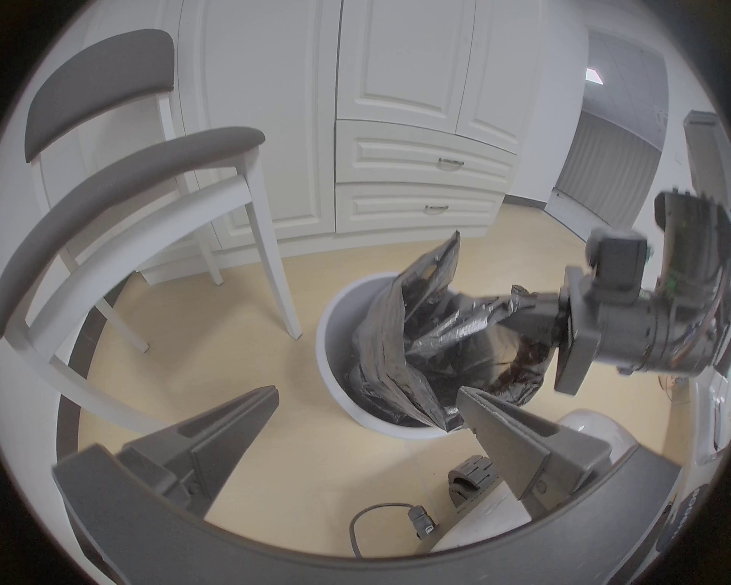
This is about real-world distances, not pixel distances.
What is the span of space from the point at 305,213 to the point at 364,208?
19.9 centimetres

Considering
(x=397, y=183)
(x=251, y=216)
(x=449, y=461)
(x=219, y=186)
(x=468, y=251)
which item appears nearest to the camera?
(x=219, y=186)

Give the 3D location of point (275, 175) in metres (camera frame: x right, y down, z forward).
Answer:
(-0.254, -0.332, 0.477)

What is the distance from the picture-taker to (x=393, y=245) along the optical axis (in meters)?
0.796

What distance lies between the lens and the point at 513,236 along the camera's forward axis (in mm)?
1013

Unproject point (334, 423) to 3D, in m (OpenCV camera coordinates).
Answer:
(-0.061, 0.263, 0.351)

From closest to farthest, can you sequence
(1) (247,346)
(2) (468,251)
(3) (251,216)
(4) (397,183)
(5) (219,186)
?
(5) (219,186)
(3) (251,216)
(1) (247,346)
(4) (397,183)
(2) (468,251)

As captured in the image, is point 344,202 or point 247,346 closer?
point 247,346

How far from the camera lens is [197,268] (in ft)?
1.932

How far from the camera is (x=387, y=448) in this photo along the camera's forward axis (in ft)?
1.056

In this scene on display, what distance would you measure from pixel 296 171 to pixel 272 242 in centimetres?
33.9

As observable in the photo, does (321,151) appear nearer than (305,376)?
No

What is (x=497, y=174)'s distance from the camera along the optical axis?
2.146 feet

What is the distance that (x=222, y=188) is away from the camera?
18.2 centimetres

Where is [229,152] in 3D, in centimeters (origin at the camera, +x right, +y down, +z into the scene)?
(-14.0, -14.4, 15.1)

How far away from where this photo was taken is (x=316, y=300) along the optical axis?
22.39 inches

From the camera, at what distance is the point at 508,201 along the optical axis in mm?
1487

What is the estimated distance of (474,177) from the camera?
642 millimetres

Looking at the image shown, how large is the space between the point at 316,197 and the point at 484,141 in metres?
0.650

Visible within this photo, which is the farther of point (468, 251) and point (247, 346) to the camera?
point (468, 251)

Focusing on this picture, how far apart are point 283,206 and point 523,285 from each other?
96.6cm

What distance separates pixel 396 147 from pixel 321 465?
0.810m

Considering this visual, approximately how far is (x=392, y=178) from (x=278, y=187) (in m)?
0.355
